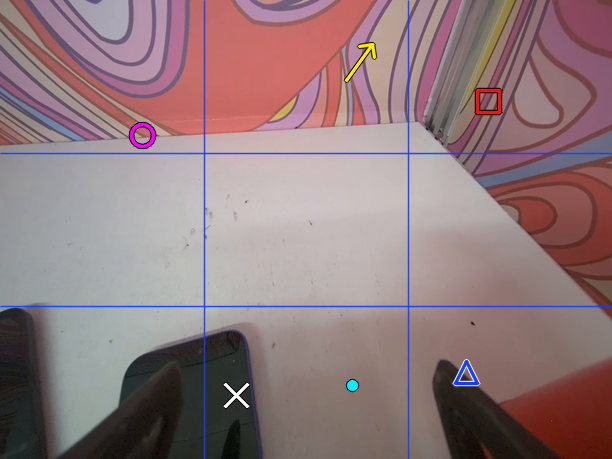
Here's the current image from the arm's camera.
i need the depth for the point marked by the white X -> 14.9 centimetres, roughly.
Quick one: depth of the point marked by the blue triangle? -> It's 16.4 centimetres away.
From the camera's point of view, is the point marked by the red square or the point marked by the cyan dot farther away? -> The more distant is the point marked by the red square.
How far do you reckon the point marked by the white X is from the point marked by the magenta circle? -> roughly 38.4 centimetres
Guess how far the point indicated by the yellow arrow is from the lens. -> Its depth is about 35.4 centimetres.
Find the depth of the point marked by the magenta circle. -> The camera is 38.8 centimetres from the point marked by the magenta circle.
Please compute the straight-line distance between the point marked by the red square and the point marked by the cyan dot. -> Roughly 37.4 centimetres.
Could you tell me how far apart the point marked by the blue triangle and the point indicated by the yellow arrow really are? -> Roughly 37.7 centimetres.
